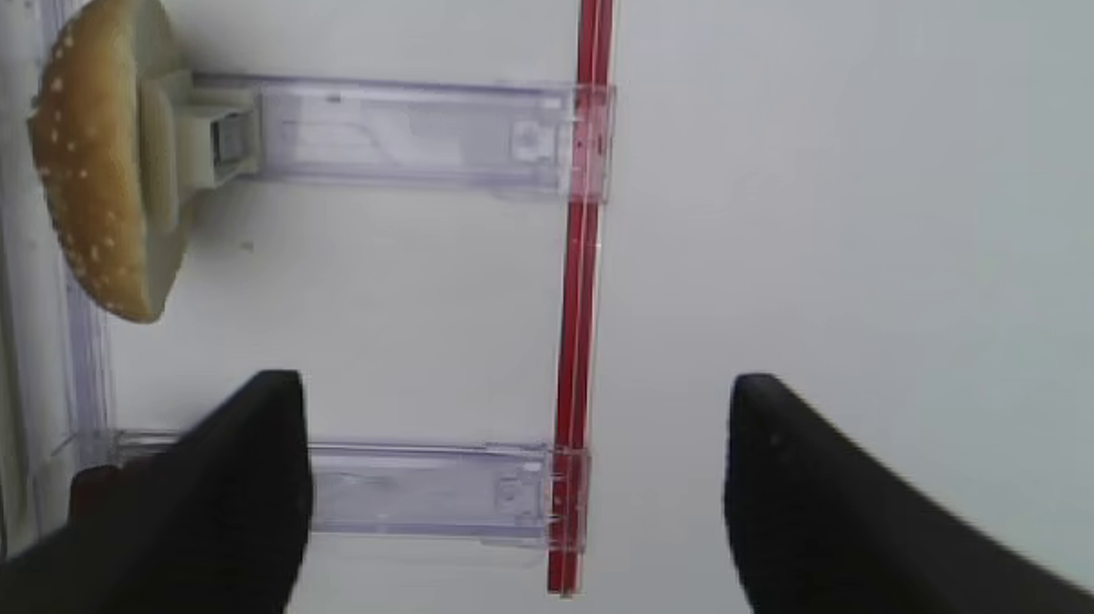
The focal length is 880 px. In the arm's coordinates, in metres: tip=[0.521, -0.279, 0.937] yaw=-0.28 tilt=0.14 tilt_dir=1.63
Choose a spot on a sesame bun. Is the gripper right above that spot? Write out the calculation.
Sesame bun: pixel (118, 44)
Going straight down, the gripper lands at: (538, 168)
Gap right in the image ≈ -0.095 m
Gap up in the image ≈ 0.044 m
Image right, in the arm's axes = (cos(yaw), sin(yaw)) = (cos(-0.28), sin(-0.28)) = (0.961, -0.276)
Image up, in the arm's axes = (-sin(yaw), cos(yaw)) = (0.276, 0.961)
Move = gap right × image right + gap up × image up = -0.095 × (0.961, -0.276) + 0.044 × (0.276, 0.961) = (-0.079, 0.069) m
Goal = tip + move = (0.521, -0.279) + (-0.079, 0.069) = (0.442, -0.210) m
Distance to move = √((-0.079)² + 0.069²) = 0.105 m
Lined up (within 0.02 m)? 0.105 ≥ 0.02, so no
